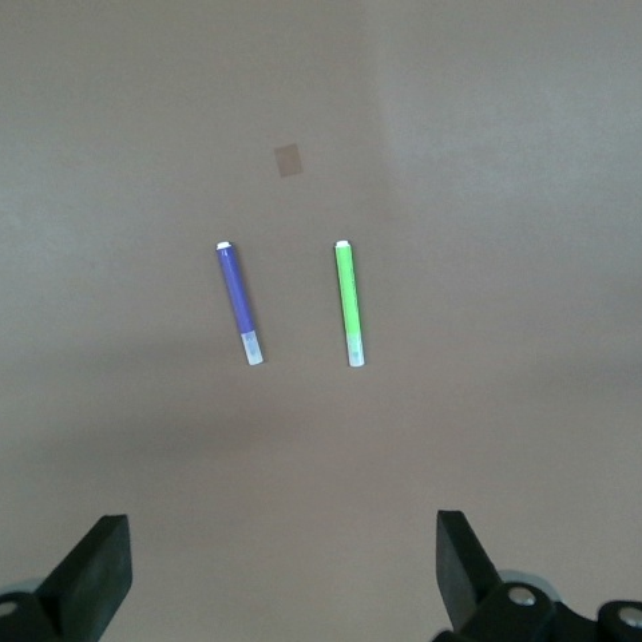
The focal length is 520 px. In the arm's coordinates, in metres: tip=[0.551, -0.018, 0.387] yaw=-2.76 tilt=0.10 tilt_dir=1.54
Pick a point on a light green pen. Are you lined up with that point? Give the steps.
Light green pen: pixel (343, 248)
Where the gripper would land: (323, 319)
Error right in the picture: about 0.022 m
Error up in the picture: about 0.076 m
Picture right, in the arm's axes = (cos(yaw), sin(yaw)) = (cos(-2.76), sin(-2.76)) = (-0.928, -0.372)
Picture up, in the arm's axes = (-sin(yaw), cos(yaw)) = (0.372, -0.928)
Move = error right * picture right + error up * picture up = 0.022 * (-0.928, -0.372) + 0.076 * (0.372, -0.928) = (0.008, -0.079) m
Goal = tip + move = (0.551, -0.018) + (0.008, -0.079) = (0.559, -0.097) m
Length of the move = sqrt(0.008^2 + (-0.079)^2) = 0.079 m
Lined up (within 0.02 m)? 0.079 >= 0.02, so no
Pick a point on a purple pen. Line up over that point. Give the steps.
Purple pen: pixel (226, 253)
Where the gripper would land: (323, 319)
Error right in the picture: about -0.098 m
Error up in the picture: about 0.073 m
Picture right, in the arm's axes = (cos(yaw), sin(yaw)) = (cos(-2.76), sin(-2.76)) = (-0.928, -0.372)
Picture up, in the arm's axes = (-sin(yaw), cos(yaw)) = (0.372, -0.928)
Move = error right * picture right + error up * picture up = -0.098 * (-0.928, -0.372) + 0.073 * (0.372, -0.928) = (0.118, -0.031) m
Goal = tip + move = (0.551, -0.018) + (0.118, -0.031) = (0.669, -0.049) m
Length of the move = sqrt(0.118^2 + (-0.031)^2) = 0.122 m
Lined up to begin with (within 0.02 m)? 0.122 >= 0.02, so no
